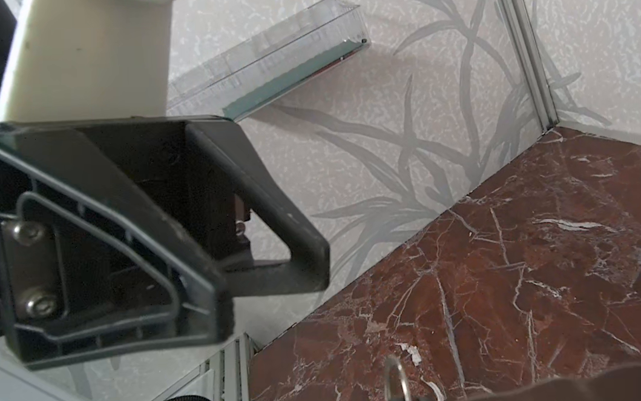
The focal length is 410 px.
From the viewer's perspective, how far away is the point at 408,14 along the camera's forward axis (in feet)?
2.28

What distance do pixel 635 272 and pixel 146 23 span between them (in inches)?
20.44

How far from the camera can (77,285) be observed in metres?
0.14

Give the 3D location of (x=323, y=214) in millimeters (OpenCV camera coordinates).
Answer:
(12, 23, 779)

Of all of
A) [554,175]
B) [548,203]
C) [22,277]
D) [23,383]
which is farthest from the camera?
[554,175]

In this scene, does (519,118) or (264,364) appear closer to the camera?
(264,364)

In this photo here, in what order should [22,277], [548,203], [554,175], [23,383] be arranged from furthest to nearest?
[554,175] → [548,203] → [23,383] → [22,277]

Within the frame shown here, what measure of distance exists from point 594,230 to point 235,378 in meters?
0.60

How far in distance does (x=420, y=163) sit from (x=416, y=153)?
22 millimetres

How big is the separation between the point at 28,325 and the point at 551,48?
81.5cm

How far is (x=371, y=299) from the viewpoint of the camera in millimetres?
673

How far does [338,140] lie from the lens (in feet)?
2.43

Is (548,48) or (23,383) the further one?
(548,48)

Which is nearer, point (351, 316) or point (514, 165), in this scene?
point (351, 316)

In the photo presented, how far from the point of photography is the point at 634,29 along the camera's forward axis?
0.51m

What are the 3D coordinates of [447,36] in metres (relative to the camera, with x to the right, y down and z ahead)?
(0.237, -0.287, 0.719)

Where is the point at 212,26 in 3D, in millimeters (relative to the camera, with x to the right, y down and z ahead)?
(-155, -246, 652)

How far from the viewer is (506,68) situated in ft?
2.49

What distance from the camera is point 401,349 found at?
21.74 inches

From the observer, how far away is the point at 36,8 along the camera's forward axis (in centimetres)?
13.7

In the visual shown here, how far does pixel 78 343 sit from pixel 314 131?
0.61 meters

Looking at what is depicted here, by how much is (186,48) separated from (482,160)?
1.869 feet

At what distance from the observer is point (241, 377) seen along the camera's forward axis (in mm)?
716
